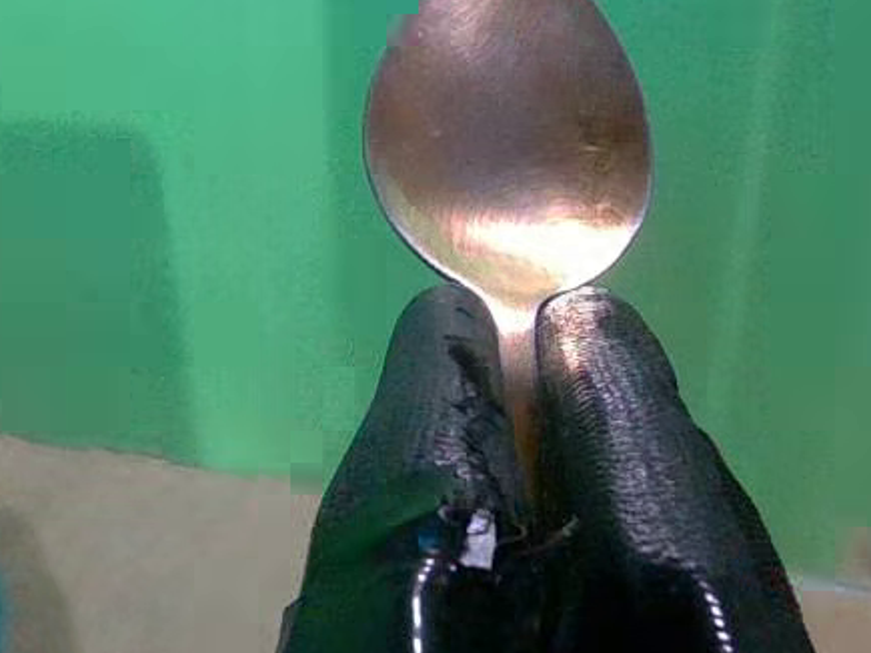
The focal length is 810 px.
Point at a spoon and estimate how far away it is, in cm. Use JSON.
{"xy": [507, 123], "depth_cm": 11.3}
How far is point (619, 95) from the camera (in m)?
0.114
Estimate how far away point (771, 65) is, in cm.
30.1
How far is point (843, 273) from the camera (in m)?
0.321
